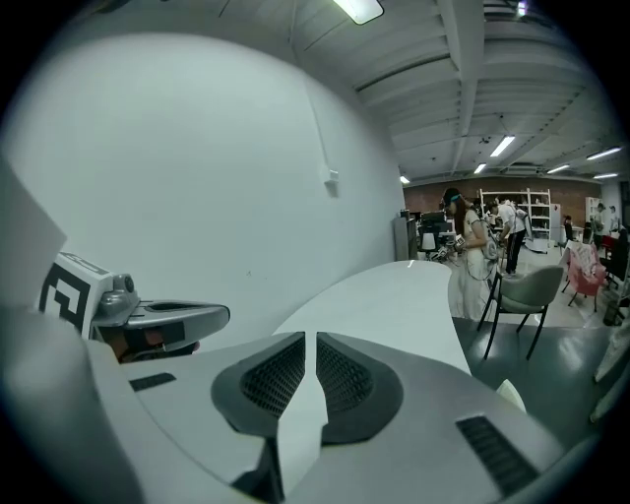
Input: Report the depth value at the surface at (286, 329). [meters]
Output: In camera coordinates, the surface at (286, 329) has a depth of 0.494 m.
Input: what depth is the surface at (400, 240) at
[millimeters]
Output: The surface at (400, 240) lies at roughly 1478 mm from the camera.
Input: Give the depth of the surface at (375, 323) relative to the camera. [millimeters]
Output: The surface at (375, 323) sits 440 mm from the camera.
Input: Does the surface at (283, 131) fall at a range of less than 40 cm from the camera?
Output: No
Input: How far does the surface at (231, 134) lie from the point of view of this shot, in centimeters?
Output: The depth of the surface at (231, 134) is 39.8 cm.
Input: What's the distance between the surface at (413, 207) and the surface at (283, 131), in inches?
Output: Straight-line distance, the surface at (413, 207) to the surface at (283, 131): 214.1 in.
